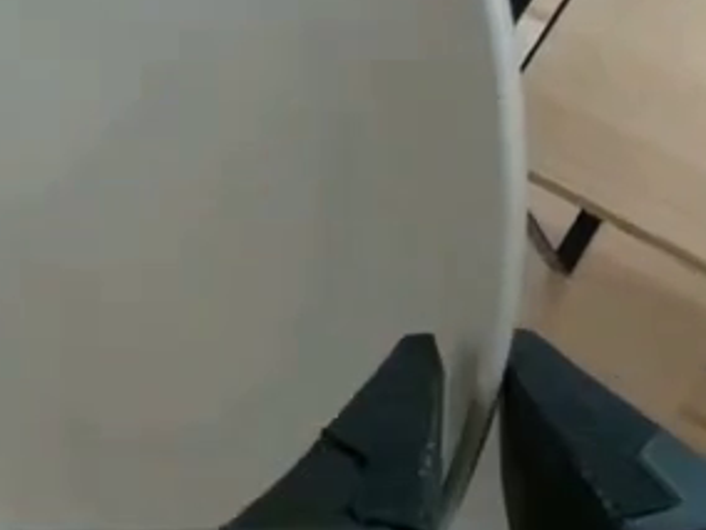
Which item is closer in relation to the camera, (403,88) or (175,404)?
(403,88)

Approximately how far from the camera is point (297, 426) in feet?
0.470

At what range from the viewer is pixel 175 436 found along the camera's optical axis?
16.5 centimetres

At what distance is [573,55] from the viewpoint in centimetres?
23.7

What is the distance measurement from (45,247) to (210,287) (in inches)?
1.85

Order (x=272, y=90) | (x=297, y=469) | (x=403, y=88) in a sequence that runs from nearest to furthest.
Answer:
(x=297, y=469) < (x=403, y=88) < (x=272, y=90)

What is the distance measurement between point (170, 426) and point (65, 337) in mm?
35

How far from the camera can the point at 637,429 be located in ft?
0.245

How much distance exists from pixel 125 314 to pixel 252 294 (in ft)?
0.119

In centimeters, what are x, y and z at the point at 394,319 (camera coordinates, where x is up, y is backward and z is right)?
(-0.8, -12.4, 0.6)

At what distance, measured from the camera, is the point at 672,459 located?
6.9 cm

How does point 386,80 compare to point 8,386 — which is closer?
point 386,80

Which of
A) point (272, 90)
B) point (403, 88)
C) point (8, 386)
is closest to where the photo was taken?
point (403, 88)

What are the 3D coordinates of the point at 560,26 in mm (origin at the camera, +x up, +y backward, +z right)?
(73, -240, 64)

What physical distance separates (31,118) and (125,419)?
67 millimetres

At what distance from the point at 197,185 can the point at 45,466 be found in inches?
3.06

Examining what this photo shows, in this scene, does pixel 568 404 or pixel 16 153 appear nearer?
pixel 568 404

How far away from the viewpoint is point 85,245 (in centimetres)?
17.3

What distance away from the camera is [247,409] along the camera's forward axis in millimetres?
153

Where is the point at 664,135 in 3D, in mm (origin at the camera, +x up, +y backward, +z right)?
(37, -223, 89)

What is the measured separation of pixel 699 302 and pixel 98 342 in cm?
26.9

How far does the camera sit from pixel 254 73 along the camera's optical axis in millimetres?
137

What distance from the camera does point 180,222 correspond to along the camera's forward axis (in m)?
0.157
